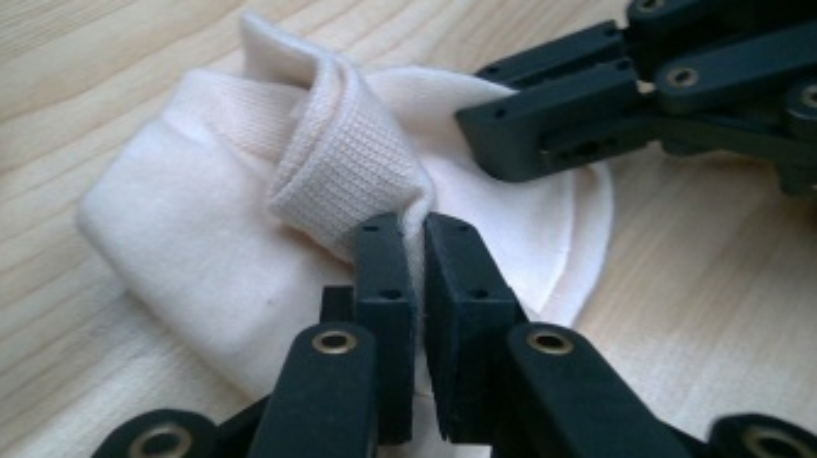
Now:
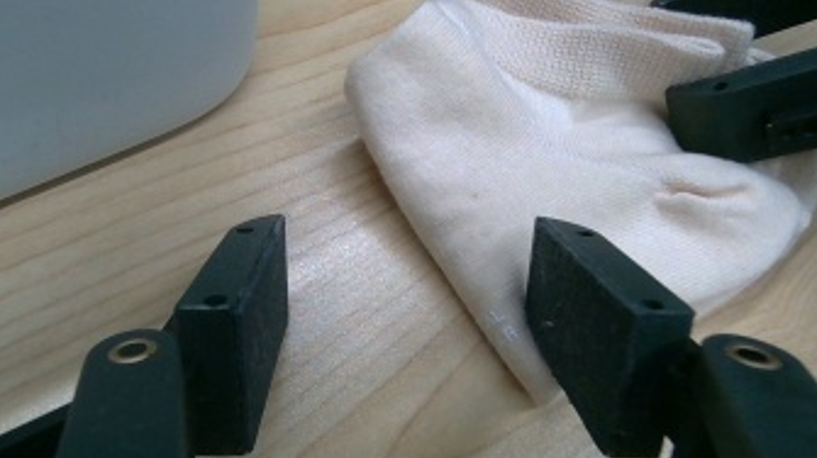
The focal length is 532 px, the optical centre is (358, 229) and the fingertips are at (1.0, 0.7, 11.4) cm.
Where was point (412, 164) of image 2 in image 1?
[181, 297]
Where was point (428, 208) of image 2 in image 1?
[209, 338]
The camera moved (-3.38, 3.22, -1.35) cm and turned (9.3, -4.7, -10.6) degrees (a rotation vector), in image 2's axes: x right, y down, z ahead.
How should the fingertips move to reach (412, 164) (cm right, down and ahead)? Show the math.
In image 1: (181, 297)
Lens distortion: small
Without the rotation = (181, 297) rotated by (-9.3, 4.7, 10.6) degrees = (206, 354)
Shift in x = 206 - 412 = -206 px
Pixels from centre = 206 - 358 = -152 px
Depth = (focal length * move right - pixels from centre * move ahead) / shift = (532 * (-3.38) - (-152) * (-1.35)) / (-206) = (-1798.16 - 205.2) / (-206) = -2003.36 / (-206) = 9.7 cm
Right of the camera = (x - centre x) * depth / focal length = (412 - 358) * 9.7 / 532 = 1.0 cm
Down from the camera = (y - centre y) * depth / focal length = (164 - 229) * 9.7 / 532 = -1.2 cm
Offset = (right, down, depth) - fingertips = (1.0, -1.2, 9.7) - (1.0, 0.7, 11.4) = (0.0, -1.9, -1.7) cm
Between the fingers? no
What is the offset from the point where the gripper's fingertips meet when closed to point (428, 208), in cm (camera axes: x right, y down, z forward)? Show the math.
In image 1: (209, 338)
Lens distortion: small
Without the rotation = (209, 338) rotated by (-9.3, 4.7, 10.6) degrees = (224, 401)
Shift in x = 224 - 428 = -204 px
Pixels from centre = 224 - 358 = -134 px
Depth = (focal length * move right - pixels from centre * move ahead) / shift = (532 * (-3.38) - (-134) * (-1.35)) / (-204) = (-1798.16 - 180.9) / (-204) = -1979.06 / (-204) = 9.7 cm
Right of the camera = (x - centre x) * depth / focal length = (428 - 358) * 9.7 / 532 = 1.3 cm
Down from the camera = (y - centre y) * depth / focal length = (208 - 229) * 9.7 / 532 = -0.4 cm
Offset = (right, down, depth) - fingertips = (1.3, -0.4, 9.7) - (1.0, 0.7, 11.4) = (0.3, -1.1, -1.7) cm
Between the fingers? maybe
